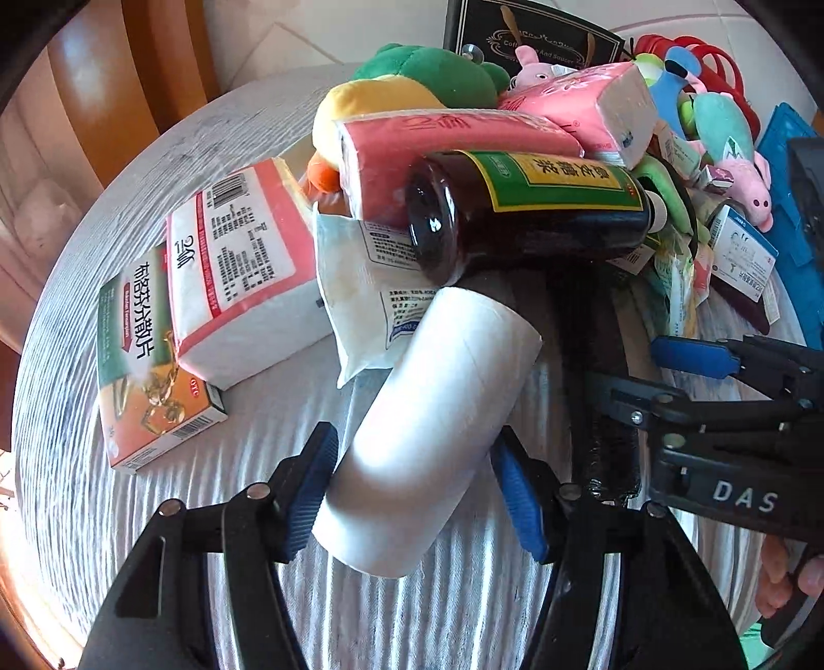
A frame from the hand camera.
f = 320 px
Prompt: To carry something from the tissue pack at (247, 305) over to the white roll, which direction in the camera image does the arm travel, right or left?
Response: right

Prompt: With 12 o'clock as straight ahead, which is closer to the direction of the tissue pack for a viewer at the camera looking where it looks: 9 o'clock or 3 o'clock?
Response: 9 o'clock

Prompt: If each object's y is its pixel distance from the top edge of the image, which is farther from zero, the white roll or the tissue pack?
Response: the white roll

